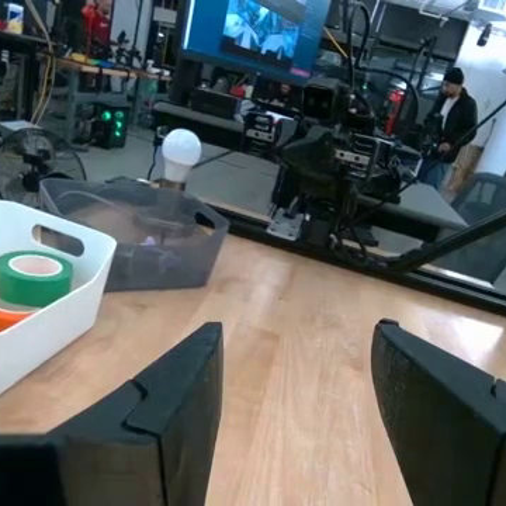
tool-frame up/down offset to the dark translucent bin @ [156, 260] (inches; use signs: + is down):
4.5
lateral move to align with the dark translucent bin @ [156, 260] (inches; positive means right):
-4.5
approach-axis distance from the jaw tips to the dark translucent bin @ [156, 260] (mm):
363
